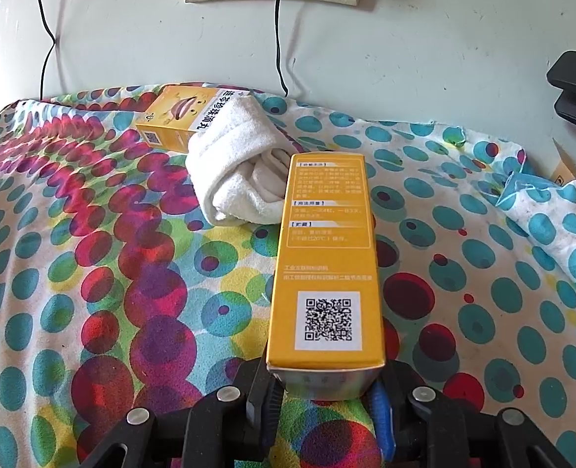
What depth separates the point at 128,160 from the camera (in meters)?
0.228

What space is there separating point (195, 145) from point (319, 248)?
0.114m

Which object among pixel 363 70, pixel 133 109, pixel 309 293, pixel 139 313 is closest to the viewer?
pixel 309 293

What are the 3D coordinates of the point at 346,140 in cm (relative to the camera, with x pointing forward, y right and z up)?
(25.3, 4.9, 8.2)

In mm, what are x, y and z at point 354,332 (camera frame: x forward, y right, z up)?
(72, 16, -25)

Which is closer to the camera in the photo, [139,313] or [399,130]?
[139,313]

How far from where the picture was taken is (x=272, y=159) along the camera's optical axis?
149 mm

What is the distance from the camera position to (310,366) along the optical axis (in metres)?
0.070

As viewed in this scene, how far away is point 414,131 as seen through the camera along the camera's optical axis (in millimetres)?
280

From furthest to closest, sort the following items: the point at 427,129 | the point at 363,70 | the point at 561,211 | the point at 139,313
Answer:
the point at 427,129, the point at 363,70, the point at 561,211, the point at 139,313

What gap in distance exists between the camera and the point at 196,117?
0.207 metres

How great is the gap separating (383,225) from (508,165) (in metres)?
0.190

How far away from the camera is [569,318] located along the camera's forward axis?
13.0 cm

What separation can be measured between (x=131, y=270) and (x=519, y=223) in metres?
0.264

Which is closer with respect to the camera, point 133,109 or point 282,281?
point 282,281

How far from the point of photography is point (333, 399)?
9.9 centimetres

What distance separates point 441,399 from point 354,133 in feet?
0.783

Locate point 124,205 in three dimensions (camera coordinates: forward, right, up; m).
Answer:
(0.189, -0.114, 0.021)

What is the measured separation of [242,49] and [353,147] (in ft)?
0.510

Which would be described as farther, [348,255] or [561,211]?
[561,211]

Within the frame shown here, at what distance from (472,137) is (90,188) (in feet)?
1.153

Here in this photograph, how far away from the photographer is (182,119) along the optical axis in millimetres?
209

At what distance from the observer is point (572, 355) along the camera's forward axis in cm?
11.1
